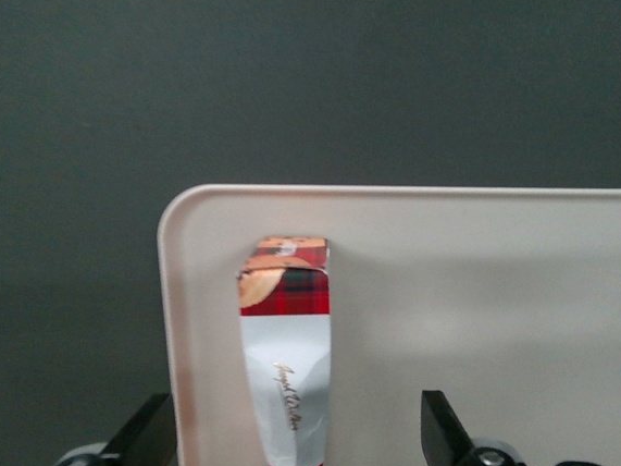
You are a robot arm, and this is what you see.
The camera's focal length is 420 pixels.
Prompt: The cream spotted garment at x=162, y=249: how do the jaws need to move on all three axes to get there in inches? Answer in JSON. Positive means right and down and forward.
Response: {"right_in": null, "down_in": null, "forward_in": null}

Prompt: For a straight-on approach to the box at x=288, y=371, what lateral and vertical repositioning does the gripper need first in inches? Answer in JSON. Use signs: + is right and down.
Response: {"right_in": -0.1, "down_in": -0.3}

